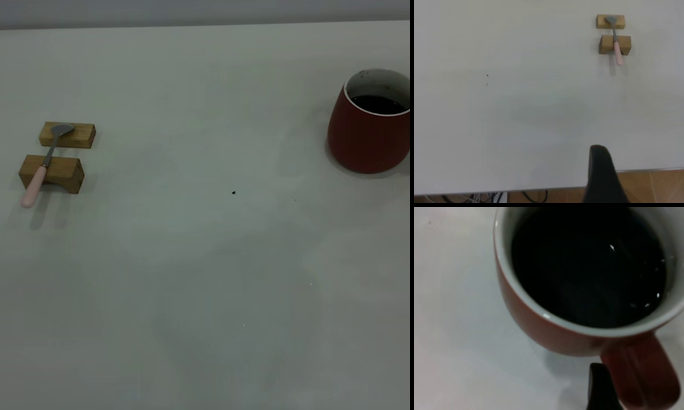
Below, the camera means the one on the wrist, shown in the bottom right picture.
please estimate depth for the spot at [535, 346]
In millimeters, please. -> 188 mm from the camera.
is the camera less than 100 mm away from the spot at [503, 401]
Return a boolean. -> False
How much distance lies between the spot at [468, 251] and the spot at [469, 378], point to point in millimeters? -> It's about 94 mm.
The spot at [549, 401] — depth in millimeters? -> Depth: 183 mm.
Can you estimate how far the spot at [503, 401] is from the spot at [440, 311] in millimeters? -> 79 mm
What's the distance from my viewpoint to the spot at [481, 294] in millimeters? -> 191 mm or so.
what depth is the spot at [469, 378] at
In millimeters, please. -> I'd estimate 183 mm.
